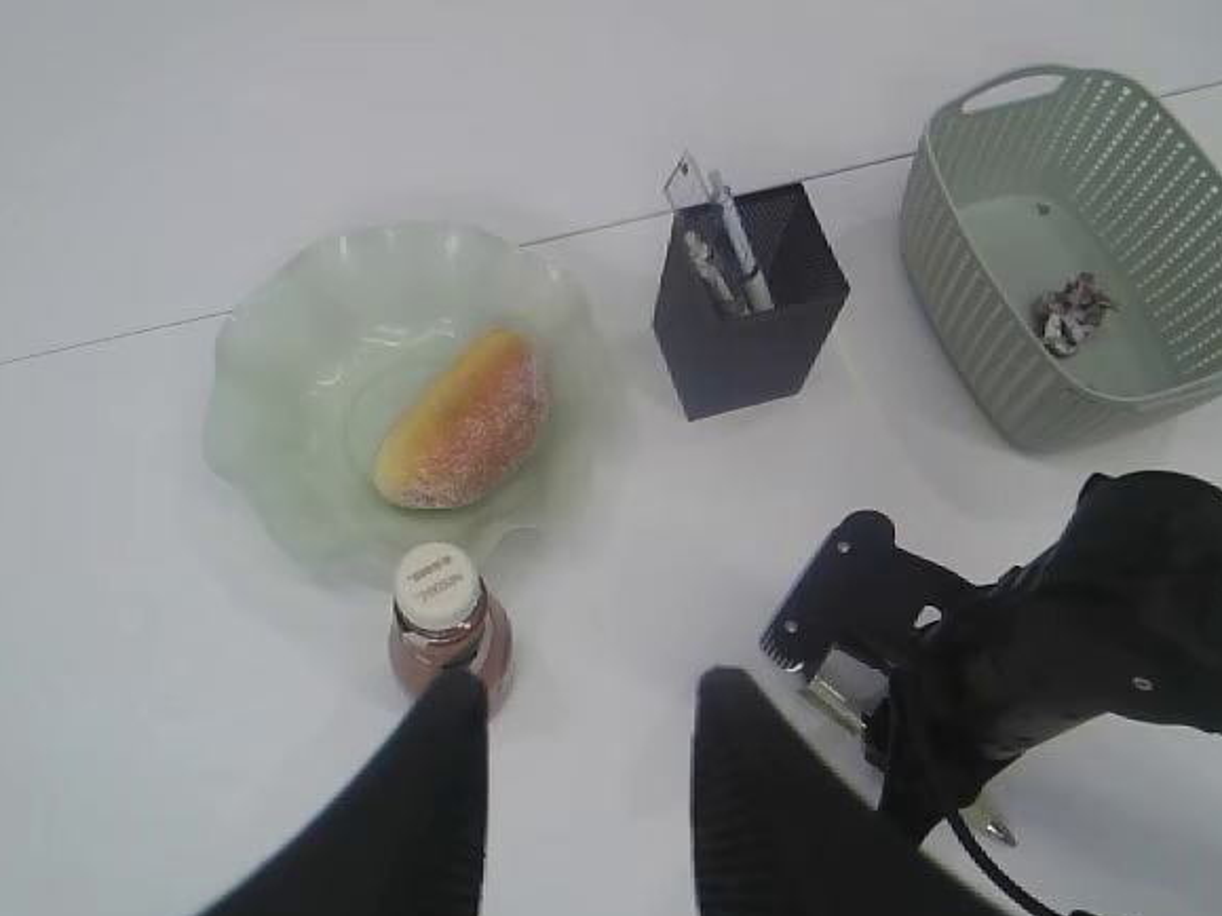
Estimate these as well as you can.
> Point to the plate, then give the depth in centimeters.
277,380, 58.1 cm
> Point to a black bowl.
not in view
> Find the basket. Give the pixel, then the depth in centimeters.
993,172, 66.5 cm
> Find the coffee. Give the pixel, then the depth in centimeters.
448,636, 40.5 cm
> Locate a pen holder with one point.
748,326
